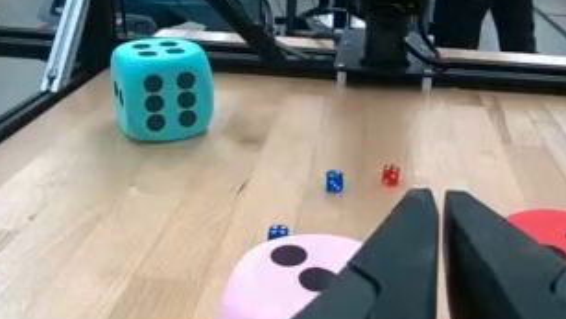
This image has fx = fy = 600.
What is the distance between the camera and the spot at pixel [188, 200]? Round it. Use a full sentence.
The distance between the lens and the spot at pixel [188, 200] is 49 cm.
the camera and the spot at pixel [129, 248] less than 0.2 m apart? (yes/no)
no
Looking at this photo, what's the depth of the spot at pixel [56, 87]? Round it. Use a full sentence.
The z-distance from the camera to the spot at pixel [56, 87] is 70 cm.
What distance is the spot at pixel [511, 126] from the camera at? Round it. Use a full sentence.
In camera coordinates, the spot at pixel [511, 126] has a depth of 63 cm.
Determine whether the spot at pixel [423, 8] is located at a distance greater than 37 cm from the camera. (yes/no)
yes
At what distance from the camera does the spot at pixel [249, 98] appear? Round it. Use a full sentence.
Measured from the camera, the spot at pixel [249, 98] is 70 cm away.
